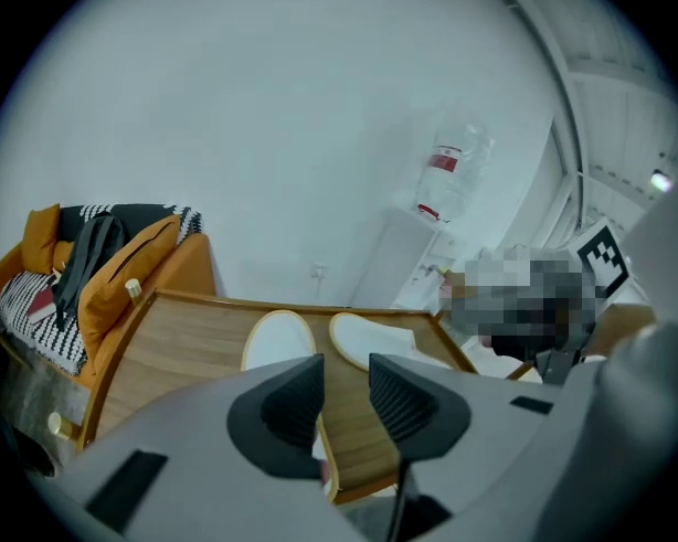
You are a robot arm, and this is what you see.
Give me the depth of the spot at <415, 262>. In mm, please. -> about 652 millimetres
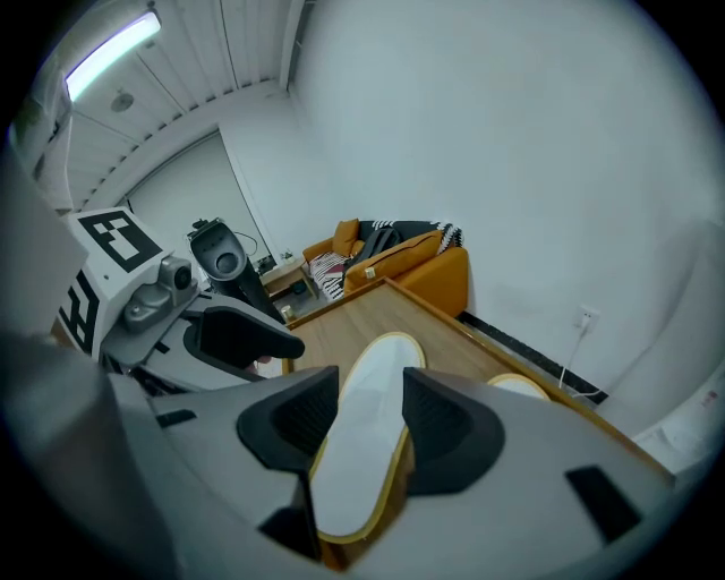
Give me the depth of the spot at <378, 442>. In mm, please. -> about 151 millimetres
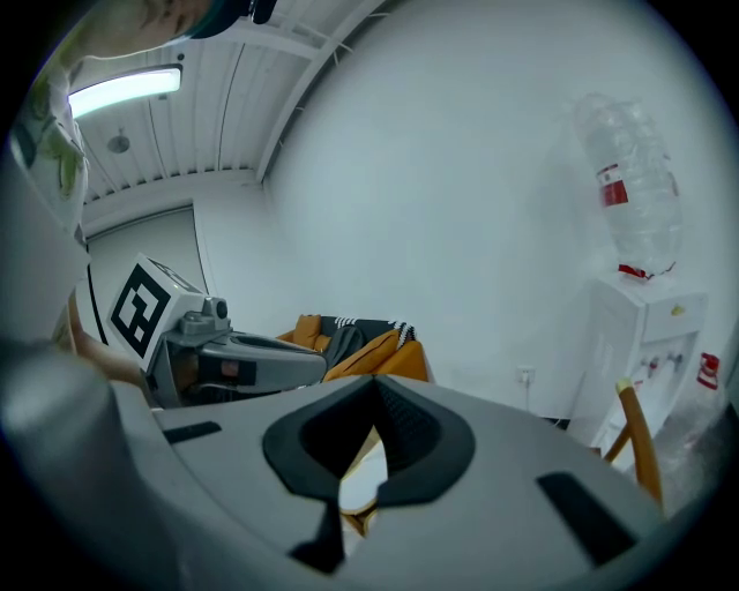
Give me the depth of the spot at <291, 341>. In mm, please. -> about 1959 millimetres
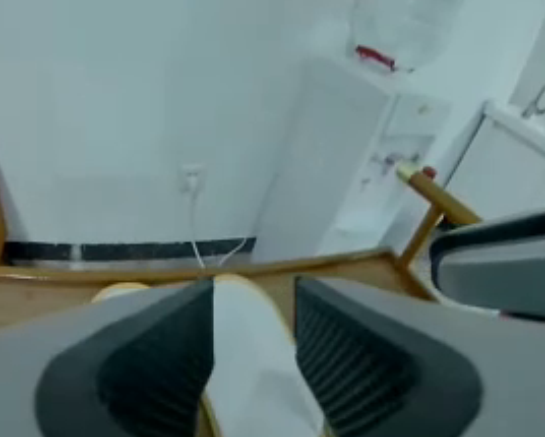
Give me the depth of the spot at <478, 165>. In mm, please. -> about 1336 millimetres
